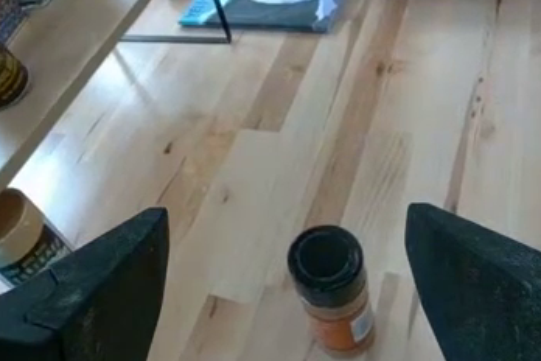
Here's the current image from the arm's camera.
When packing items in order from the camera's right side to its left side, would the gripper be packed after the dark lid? yes
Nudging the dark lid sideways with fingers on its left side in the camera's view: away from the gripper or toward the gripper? away from the gripper
